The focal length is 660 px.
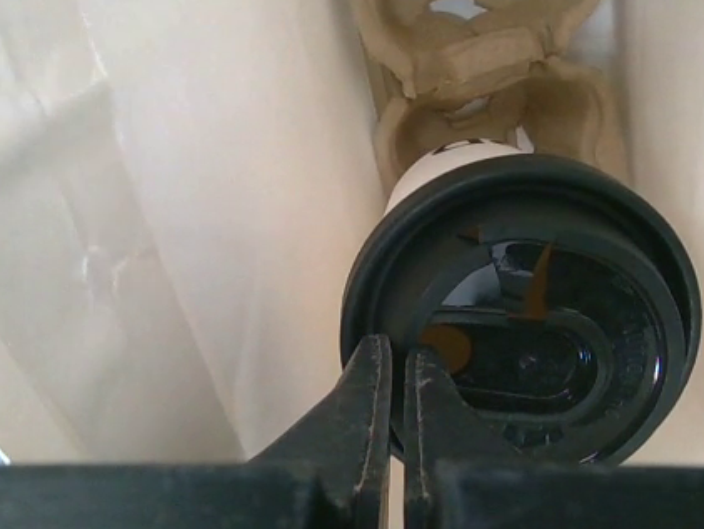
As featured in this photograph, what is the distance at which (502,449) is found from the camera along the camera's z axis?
0.274ft

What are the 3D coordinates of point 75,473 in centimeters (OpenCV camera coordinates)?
(-1.5, 1.1, 3.6)

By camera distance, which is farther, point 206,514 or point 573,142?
point 573,142

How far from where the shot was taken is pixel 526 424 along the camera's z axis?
151 mm

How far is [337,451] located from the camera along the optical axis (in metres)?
0.082

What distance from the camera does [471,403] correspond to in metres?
0.152

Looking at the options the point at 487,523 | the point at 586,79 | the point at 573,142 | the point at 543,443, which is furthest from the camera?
the point at 573,142

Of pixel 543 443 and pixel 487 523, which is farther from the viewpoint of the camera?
pixel 543 443

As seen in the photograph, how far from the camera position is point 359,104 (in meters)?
0.312

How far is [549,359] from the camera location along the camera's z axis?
0.148 m

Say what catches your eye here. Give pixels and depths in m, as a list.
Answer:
- cardboard cup carrier [459, 12]: 0.279 m
- bagged cup [526, 304]: 0.144 m

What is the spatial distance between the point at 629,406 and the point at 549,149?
17.0 centimetres

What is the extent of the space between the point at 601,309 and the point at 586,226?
0.020 metres

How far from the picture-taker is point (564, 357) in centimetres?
14.7

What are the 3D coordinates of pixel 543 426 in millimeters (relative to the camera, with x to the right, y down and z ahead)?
(45, 38, 150)

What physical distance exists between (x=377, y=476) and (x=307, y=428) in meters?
0.020

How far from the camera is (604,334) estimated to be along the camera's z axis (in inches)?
5.70
